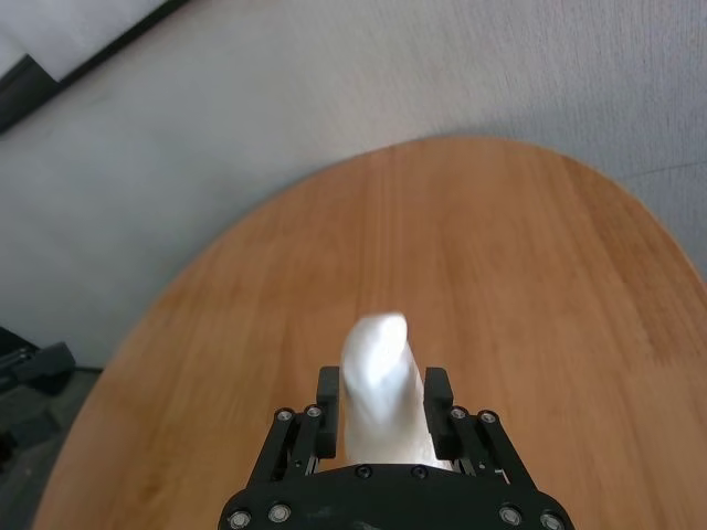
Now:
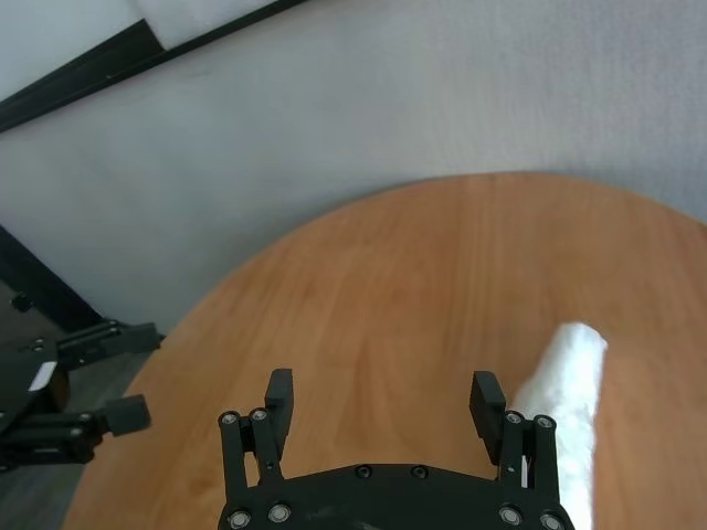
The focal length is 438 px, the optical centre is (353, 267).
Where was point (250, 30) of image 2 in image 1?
[134, 48]
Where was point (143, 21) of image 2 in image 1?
[27, 58]
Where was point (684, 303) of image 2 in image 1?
[552, 230]
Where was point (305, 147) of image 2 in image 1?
[217, 153]
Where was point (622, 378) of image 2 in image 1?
[504, 307]
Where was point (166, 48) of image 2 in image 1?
[57, 79]
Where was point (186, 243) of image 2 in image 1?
[132, 271]
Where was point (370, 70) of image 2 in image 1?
[256, 67]
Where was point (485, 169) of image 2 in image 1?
[385, 143]
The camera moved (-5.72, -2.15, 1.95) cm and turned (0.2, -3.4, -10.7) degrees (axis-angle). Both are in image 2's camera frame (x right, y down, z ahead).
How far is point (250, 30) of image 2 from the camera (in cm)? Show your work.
Same point in image 1: (134, 48)
Lens distortion: small
With the camera's turn undone = (134, 48) rotated by (-0.2, 3.4, 10.7) degrees = (208, 22)
Shift in x = 208 - 250 = -42 px
Pixels from centre = 208 - 353 = -145 px
Depth = (focal length · move right - pixels from centre · move ahead) / shift = (438 · (-5.72) - (-145) · 1.95) / (-42) = (-2505.36 - (-282.75)) / (-42) = -2222.61 / (-42) = 52.9 cm
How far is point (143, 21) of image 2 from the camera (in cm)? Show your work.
Same point in image 1: (27, 58)
Lens distortion: small
With the camera's turn undone = (27, 58) rotated by (-0.2, 3.4, 10.7) degrees = (108, 16)
Shift in x = 108 - 143 = -35 px
Pixels from centre = 108 - 353 = -245 px
Depth = (focal length · move right - pixels from centre · move ahead) / shift = (438 · (-5.72) - (-245) · 1.95) / (-35) = (-2505.36 - (-477.75)) / (-35) = -2027.61 / (-35) = 57.9 cm
